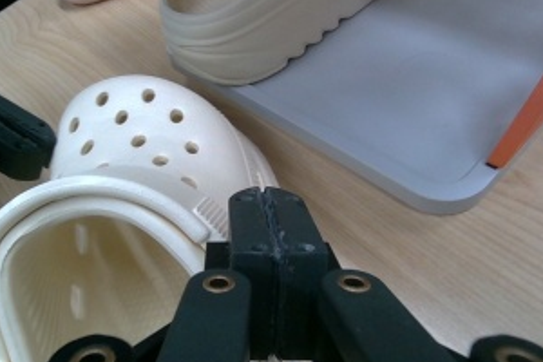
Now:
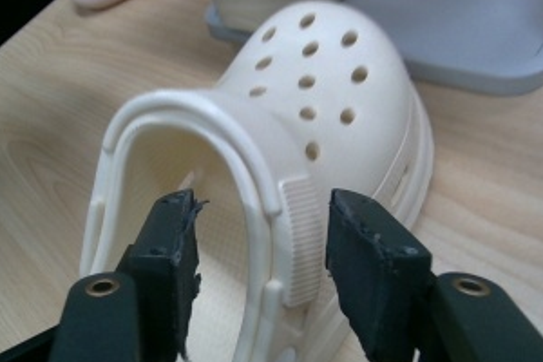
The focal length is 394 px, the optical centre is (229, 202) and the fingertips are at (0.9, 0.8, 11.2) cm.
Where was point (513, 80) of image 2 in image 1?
[433, 201]
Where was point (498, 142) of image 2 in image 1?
[402, 266]
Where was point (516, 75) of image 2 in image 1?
[437, 197]
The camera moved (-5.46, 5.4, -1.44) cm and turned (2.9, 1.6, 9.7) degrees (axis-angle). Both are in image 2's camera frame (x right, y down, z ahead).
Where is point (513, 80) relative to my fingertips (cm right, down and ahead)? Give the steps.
Same point in image 1: (433, 201)
Lens distortion: small
Corrected for the turn = (433, 201) rotated by (-2.9, -1.6, -9.7) degrees = (418, 188)
Parallax in y = 188 − 80 = 108 px
Pixels from centre = 188 − 202 = -14 px
Depth = (focal length × move down − pixels from centre × move ahead) ÷ parallax = (394 × 5.4 − (-14) × (-1.44)) ÷ 108 = (2127.6 − 20.16) ÷ 108 = 2107.44 ÷ 108 = 19.5 cm
Right of the camera ≈ 14.2 cm
Down from the camera ≈ -6.1 cm
Offset = (right, down, depth) − fingertips = (14.2, -6.1, 19.5) − (0.9, 0.8, 11.2) = (13.3, -6.9, 8.3) cm
Is that point where the fingertips would close? no
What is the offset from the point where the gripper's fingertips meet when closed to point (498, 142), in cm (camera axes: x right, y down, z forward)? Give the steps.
Same point in image 1: (402, 266)
Lens distortion: small
Corrected for the turn = (402, 266) rotated by (-2.9, -1.6, -9.7) degrees = (400, 257)
Parallax in y = 257 − 142 = 115 px
Pixels from centre = 257 − 202 = 55 px
Depth = (focal length × move down − pixels from centre × move ahead) ÷ parallax = (394 × 5.4 − 55 × (-1.44)) ÷ 115 = (2127.6 − (-79.2)) ÷ 115 = 2206.8 ÷ 115 = 19.2 cm
Right of the camera = (x − centre x) × depth ÷ focal length = (498 − 229) × 19.2 ÷ 394 = 13.1 cm
Down from the camera = (y − centre y) × depth ÷ focal length = (142 − 202) × 19.2 ÷ 394 = -2.9 cm
Offset = (right, down, depth) − fingertips = (13.1, -2.9, 19.2) − (0.9, 0.8, 11.2) = (12.2, -3.7, 8.0) cm
Is that point where the fingertips would close? no
